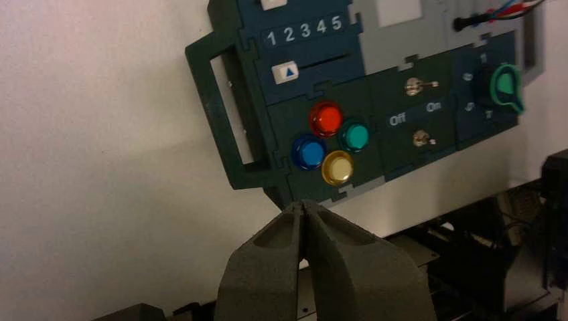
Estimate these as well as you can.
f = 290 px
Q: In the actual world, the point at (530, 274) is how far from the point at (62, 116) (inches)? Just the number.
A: 23.9
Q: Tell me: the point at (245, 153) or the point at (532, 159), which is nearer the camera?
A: point at (245, 153)
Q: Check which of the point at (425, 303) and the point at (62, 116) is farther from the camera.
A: point at (62, 116)
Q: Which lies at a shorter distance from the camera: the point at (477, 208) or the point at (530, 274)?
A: point at (530, 274)
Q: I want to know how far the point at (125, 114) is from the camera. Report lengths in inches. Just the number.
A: 11.2
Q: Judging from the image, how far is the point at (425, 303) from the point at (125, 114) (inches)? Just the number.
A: 11.8
